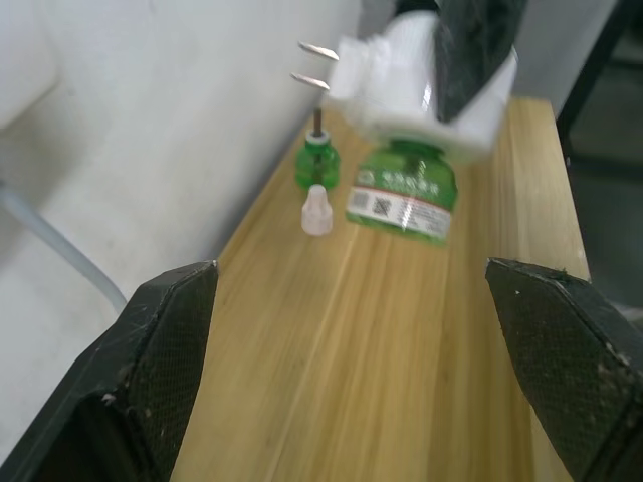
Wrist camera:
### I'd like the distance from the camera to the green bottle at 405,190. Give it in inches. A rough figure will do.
5 inches

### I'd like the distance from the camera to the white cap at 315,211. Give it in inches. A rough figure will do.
12 inches

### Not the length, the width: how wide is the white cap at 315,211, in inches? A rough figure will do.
1 inch

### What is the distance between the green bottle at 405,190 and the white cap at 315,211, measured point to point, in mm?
164 millimeters

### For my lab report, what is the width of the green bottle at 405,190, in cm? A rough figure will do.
4 centimeters

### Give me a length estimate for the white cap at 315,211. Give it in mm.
39 millimeters

